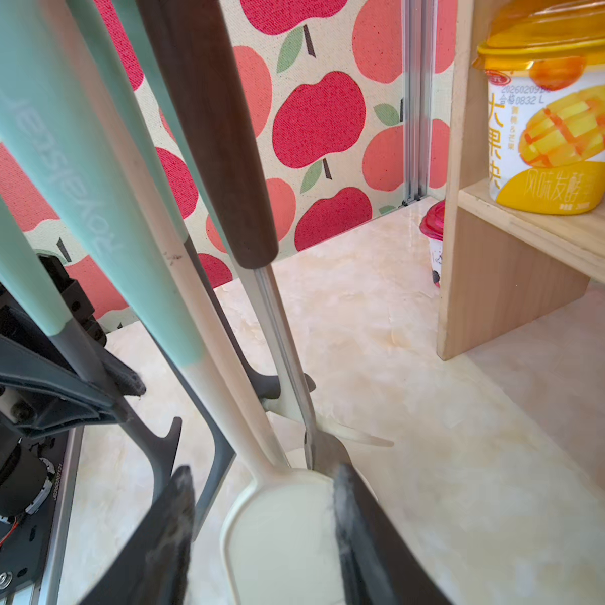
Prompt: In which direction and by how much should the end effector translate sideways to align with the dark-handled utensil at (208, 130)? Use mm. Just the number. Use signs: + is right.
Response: -16

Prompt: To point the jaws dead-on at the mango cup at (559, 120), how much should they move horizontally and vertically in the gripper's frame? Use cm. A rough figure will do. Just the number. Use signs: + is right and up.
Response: (17, 8)

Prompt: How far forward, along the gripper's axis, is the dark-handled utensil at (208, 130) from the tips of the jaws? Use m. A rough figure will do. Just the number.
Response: 0.04

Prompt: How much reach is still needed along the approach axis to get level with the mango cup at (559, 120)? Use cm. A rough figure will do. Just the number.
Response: 16

